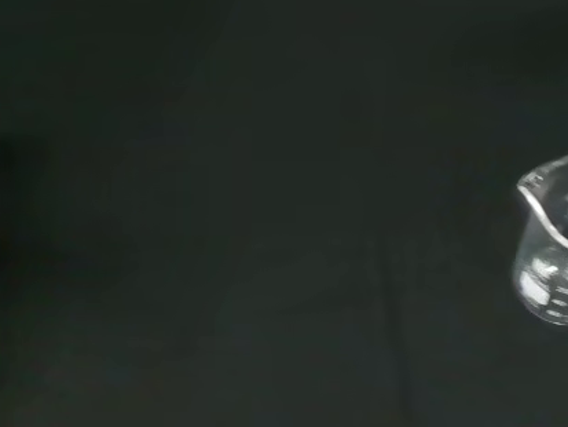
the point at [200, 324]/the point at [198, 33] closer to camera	point at [200, 324]
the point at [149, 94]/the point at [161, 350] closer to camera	point at [161, 350]
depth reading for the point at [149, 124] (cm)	49.7
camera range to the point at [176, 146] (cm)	48.7
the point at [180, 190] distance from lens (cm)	47.1
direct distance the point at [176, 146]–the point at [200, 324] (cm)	11.3
